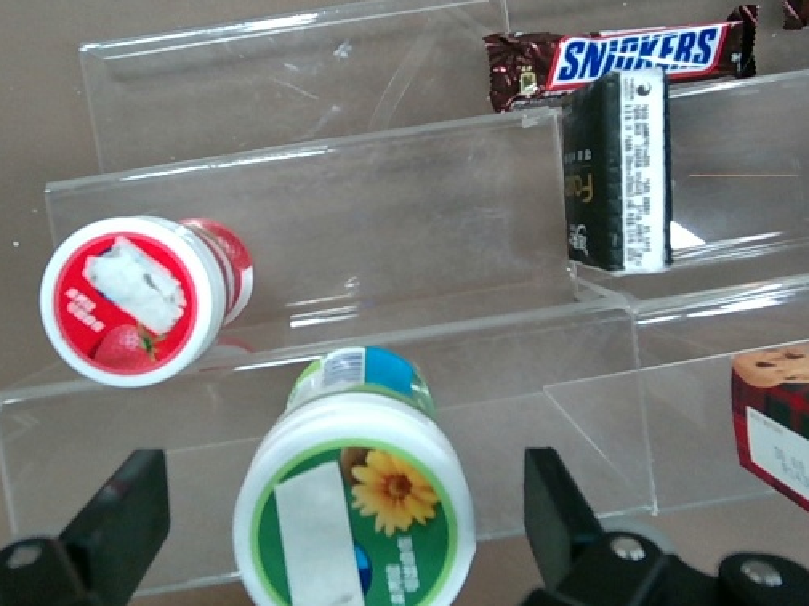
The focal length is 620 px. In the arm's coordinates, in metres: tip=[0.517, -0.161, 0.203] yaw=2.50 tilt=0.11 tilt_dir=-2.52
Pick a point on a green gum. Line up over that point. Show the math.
Green gum: pixel (353, 507)
Going straight down, the gripper lands at: (348, 456)
Offset right in the picture ≈ 0.002 m
Offset up in the picture ≈ -0.004 m
Picture right, in the arm's axes = (cos(yaw), sin(yaw)) = (cos(2.50), sin(2.50)) = (-0.801, 0.598)
Picture up, in the arm's axes = (-sin(yaw), cos(yaw)) = (-0.598, -0.801)
Move = offset right * picture right + offset up * picture up = 0.002 * (-0.801, 0.598) + (-0.004) * (-0.598, -0.801) = (0.001, 0.004) m
Goal = tip + move = (0.517, -0.161) + (0.001, 0.004) = (0.518, -0.157) m
Distance to move = sqrt(0.001^2 + 0.004^2) = 0.004 m
Lined up already (within 0.02 m)? 0.004 < 0.02, so yes
